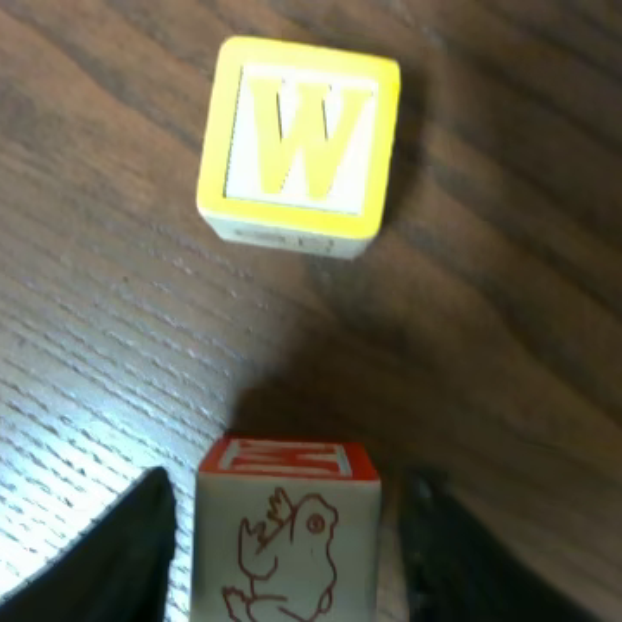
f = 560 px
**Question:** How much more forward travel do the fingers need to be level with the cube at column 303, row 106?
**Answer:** 0.9 inches.

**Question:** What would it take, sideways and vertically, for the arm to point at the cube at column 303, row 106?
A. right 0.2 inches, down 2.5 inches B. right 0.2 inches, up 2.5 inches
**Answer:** B.

